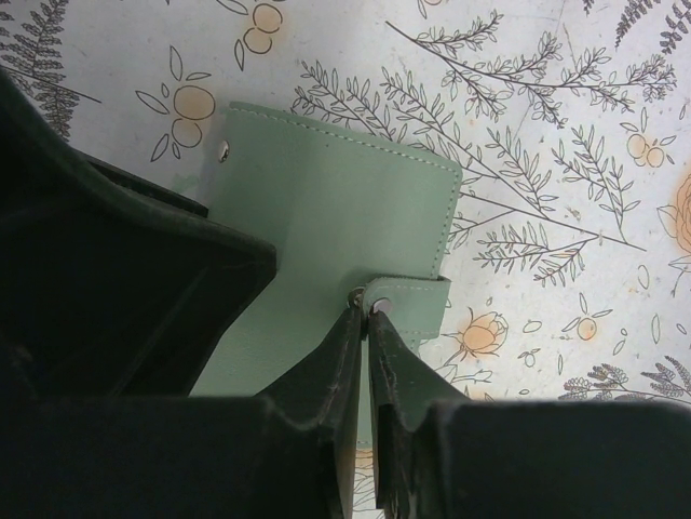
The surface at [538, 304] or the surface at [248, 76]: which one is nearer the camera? the surface at [248, 76]
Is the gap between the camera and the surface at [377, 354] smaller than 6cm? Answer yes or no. no
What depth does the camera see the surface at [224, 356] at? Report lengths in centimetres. approx. 15.9cm
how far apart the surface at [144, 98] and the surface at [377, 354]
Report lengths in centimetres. approx. 11.2cm
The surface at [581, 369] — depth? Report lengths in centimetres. approx. 19.1cm
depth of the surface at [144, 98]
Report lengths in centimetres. approx. 15.1cm
